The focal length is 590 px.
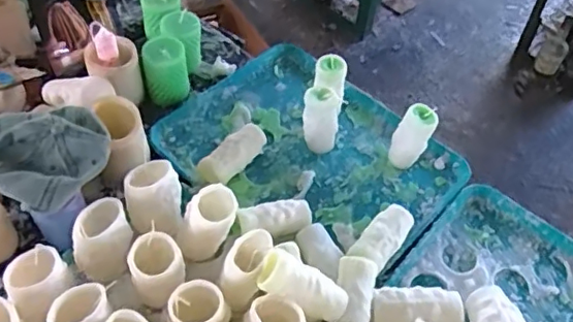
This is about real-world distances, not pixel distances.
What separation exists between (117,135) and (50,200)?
0.146 m

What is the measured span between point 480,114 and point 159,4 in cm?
129.6

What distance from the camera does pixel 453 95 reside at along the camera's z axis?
2.022 metres

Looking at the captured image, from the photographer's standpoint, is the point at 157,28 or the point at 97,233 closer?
the point at 97,233

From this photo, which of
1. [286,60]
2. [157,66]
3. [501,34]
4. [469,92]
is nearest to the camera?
[157,66]

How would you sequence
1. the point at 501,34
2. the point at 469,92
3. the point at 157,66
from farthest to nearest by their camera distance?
the point at 501,34 → the point at 469,92 → the point at 157,66

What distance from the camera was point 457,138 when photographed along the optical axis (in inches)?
76.71

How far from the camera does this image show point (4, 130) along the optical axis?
2.625 ft

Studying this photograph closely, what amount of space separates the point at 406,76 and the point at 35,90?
4.548 ft

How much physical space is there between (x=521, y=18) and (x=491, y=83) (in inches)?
17.98

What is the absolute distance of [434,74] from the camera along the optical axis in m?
2.085

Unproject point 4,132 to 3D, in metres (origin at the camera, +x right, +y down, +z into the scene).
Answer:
(-0.372, -0.038, 0.801)

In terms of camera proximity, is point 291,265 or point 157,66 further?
point 157,66

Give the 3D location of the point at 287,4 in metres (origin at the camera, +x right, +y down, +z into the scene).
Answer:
(0.005, -0.603, 2.262)

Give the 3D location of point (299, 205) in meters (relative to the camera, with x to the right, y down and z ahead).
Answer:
(0.020, 0.065, 0.864)

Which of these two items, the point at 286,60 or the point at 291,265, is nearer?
the point at 291,265

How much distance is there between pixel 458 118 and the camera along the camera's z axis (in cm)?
197.3

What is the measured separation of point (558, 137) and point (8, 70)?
164.9 cm

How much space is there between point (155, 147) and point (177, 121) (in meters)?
0.064

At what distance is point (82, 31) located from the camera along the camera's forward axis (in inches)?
41.10

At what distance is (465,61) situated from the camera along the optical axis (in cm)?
211.2

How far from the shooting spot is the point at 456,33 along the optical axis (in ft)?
7.246

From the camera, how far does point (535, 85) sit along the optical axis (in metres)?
2.068
